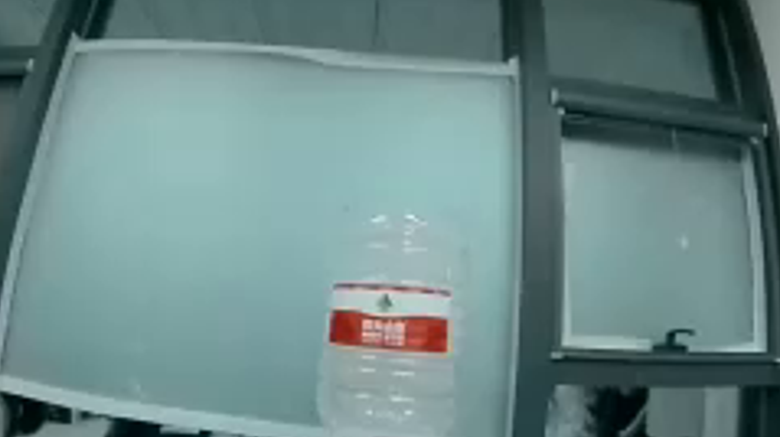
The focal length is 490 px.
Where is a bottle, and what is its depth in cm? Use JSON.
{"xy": [393, 340], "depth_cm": 72.1}
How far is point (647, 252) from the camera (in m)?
1.355
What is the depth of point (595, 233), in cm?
138.1
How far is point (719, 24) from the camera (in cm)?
157.0
